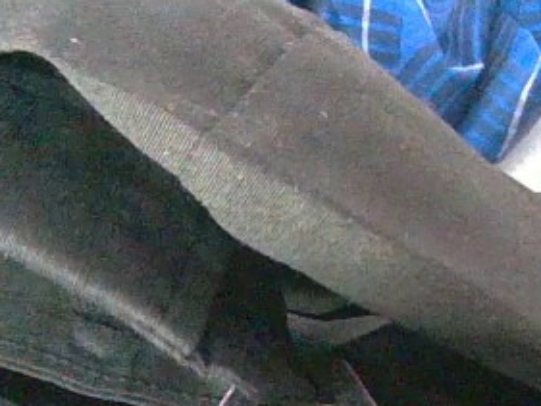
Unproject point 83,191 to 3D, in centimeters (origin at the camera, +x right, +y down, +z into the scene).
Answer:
(-2.8, -0.1, 11.5)

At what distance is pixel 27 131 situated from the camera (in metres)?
0.115

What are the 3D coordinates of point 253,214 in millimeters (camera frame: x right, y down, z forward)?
(-2, 2, 92)

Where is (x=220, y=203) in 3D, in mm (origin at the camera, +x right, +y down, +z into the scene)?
(-6, 0, 92)

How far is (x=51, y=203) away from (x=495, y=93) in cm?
31.5

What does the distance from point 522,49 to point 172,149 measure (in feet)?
1.072

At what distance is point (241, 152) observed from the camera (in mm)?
90

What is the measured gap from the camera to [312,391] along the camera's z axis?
0.123 m

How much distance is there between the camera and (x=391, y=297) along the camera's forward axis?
0.094 meters

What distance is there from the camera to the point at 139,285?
112mm

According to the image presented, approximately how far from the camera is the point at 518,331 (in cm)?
9.6

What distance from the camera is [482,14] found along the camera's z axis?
1.374 ft

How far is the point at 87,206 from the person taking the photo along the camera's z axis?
0.114 m

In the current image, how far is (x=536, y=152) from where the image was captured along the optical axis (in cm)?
37.4

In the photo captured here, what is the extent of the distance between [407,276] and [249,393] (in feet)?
0.118
